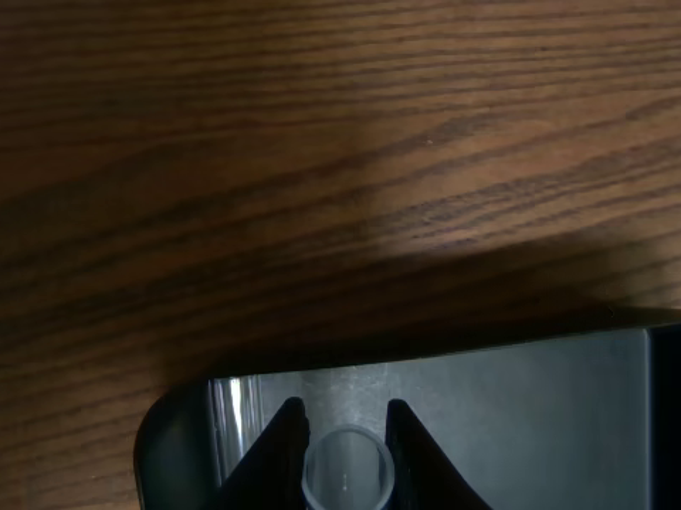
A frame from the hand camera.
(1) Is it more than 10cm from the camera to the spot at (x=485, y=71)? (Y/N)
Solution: Y
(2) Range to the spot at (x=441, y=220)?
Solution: 16.3cm
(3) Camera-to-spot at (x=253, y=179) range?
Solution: 15.6cm
